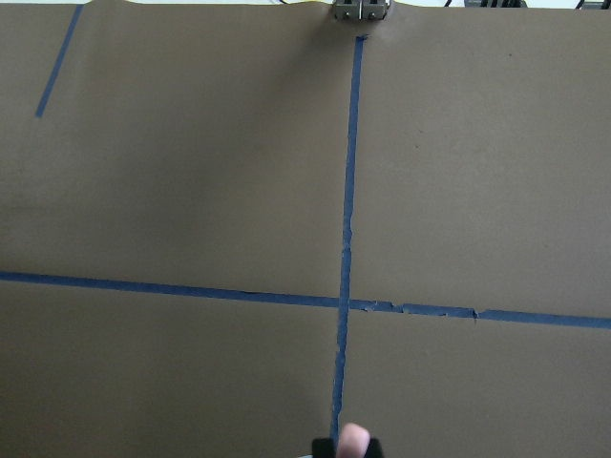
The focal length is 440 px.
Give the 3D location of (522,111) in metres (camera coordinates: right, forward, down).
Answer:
(0.249, 0.510, -0.135)

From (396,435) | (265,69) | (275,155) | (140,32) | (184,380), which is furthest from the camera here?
(140,32)

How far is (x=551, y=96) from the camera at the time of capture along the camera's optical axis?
0.51m

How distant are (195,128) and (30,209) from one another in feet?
0.69

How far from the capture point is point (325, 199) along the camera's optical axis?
48.5cm

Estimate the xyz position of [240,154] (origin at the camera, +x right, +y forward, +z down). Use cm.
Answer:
(-7.8, 51.4, -8.6)

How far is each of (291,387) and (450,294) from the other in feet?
0.59

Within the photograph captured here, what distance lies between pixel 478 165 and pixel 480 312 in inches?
6.44

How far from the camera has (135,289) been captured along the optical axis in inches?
18.17

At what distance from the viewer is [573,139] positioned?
0.49 metres

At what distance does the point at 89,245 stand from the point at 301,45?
35.5 cm

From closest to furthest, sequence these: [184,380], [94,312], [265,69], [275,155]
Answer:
1. [184,380]
2. [94,312]
3. [275,155]
4. [265,69]

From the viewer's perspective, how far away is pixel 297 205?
0.48 m

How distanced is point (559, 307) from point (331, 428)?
0.25 m

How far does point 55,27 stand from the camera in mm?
614

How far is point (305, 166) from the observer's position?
1.648 ft

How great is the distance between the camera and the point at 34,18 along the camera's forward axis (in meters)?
0.62

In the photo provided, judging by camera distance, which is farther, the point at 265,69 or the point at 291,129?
the point at 265,69

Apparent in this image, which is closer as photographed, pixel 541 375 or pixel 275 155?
pixel 541 375

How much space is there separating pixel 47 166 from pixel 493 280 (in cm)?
51.9

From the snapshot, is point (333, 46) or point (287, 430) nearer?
point (287, 430)

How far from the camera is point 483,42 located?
1.806 feet

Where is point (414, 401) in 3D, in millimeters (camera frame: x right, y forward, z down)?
(99, 403, 159)
